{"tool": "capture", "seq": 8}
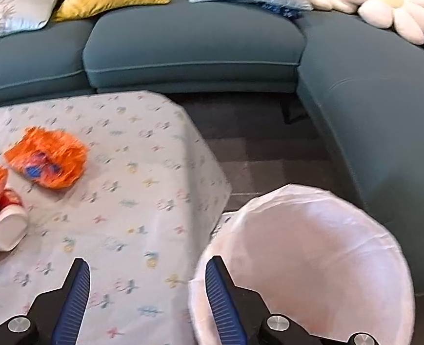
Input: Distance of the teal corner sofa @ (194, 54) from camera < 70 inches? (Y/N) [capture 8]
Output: Y
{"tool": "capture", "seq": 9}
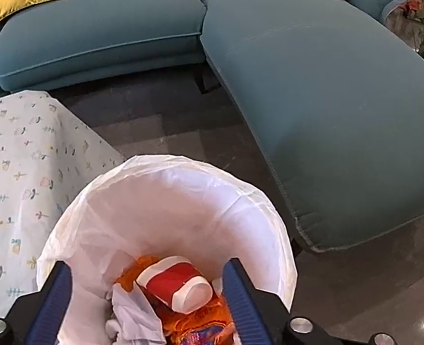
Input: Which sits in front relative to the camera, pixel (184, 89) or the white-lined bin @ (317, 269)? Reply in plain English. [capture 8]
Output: The white-lined bin @ (317, 269), by the look of it.
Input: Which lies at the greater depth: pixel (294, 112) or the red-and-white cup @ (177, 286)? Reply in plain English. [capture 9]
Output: Pixel (294, 112) is the farther one.
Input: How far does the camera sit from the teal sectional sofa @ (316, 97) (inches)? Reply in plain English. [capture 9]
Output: Looks like 22.6 inches.
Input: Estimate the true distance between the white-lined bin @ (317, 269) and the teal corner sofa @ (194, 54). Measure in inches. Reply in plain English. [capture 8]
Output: Close to 27.8 inches.
